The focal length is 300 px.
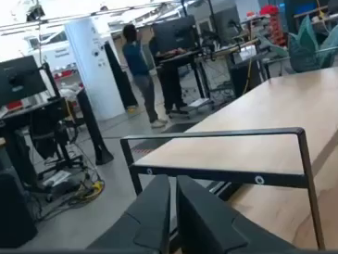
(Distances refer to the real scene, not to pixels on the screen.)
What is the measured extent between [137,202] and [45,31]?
14.258 feet

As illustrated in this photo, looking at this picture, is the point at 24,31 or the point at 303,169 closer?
the point at 303,169

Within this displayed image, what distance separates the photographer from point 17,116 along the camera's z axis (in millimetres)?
2255

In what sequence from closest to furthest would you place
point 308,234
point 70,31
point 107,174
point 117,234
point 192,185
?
point 117,234 < point 192,185 < point 308,234 < point 107,174 < point 70,31

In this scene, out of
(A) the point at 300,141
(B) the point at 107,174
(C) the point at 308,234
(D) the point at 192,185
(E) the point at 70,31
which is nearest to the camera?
(D) the point at 192,185

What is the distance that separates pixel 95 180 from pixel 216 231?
276.4cm

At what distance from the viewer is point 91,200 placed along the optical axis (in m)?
2.311

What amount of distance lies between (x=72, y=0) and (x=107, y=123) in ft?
5.608

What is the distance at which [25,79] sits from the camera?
2323 mm

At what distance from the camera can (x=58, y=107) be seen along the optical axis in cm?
253.8

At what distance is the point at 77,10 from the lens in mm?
4003

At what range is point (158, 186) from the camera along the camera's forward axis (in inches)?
3.67

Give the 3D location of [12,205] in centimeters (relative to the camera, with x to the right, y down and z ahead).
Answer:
(-114.6, 57.1, 208.4)

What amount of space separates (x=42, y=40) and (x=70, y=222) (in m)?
2.760

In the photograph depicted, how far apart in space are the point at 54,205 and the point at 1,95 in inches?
38.39

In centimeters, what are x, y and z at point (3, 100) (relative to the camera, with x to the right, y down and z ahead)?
(-122.5, -19.7, 213.3)

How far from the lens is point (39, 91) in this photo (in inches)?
94.84

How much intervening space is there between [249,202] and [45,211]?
237.6cm

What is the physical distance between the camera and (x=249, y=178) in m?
0.247

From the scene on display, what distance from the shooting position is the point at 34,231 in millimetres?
2171

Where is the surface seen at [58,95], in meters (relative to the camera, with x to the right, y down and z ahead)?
(-0.951, -0.267, 2.517)

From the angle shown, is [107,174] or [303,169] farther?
[107,174]

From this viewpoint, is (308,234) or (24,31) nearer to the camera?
(308,234)
